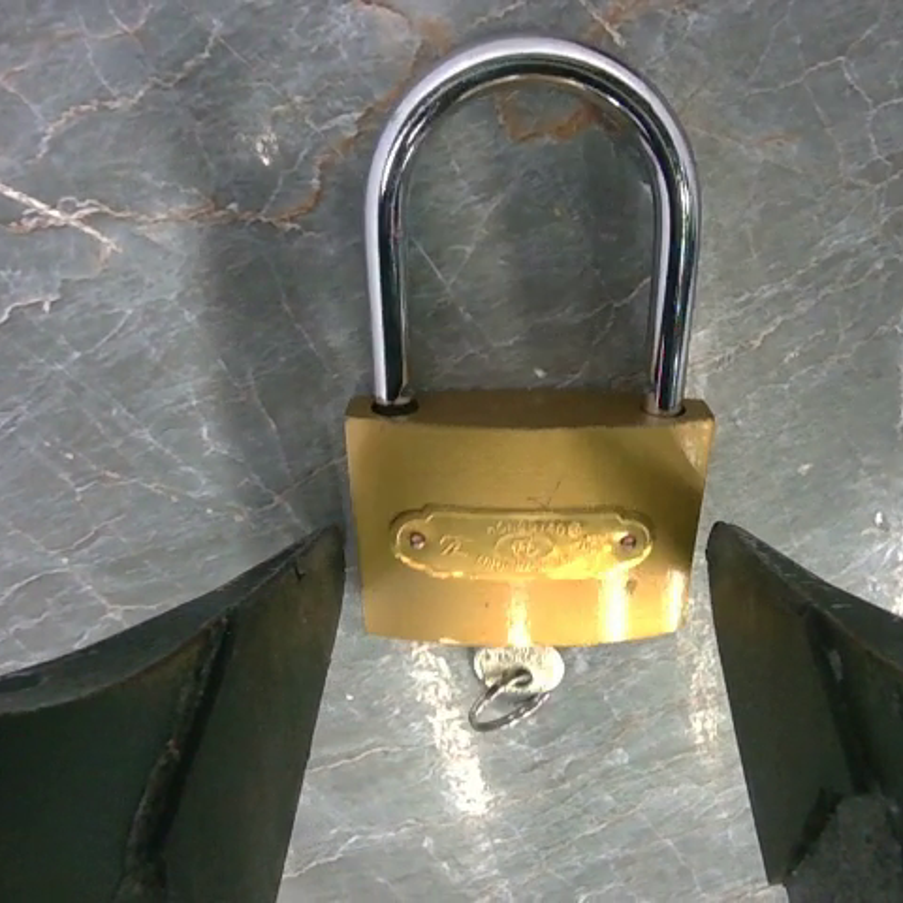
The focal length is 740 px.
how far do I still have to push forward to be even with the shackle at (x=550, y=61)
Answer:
The shackle at (x=550, y=61) is 37 millimeters ahead.
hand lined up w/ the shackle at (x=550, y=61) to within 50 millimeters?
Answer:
no
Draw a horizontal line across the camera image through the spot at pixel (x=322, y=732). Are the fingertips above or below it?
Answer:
The fingertips appear above the spot at pixel (x=322, y=732) in the camera image.
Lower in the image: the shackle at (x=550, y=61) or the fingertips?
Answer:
The fingertips are lower in the image.
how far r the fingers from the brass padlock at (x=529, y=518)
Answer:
That's about 18 millimeters.
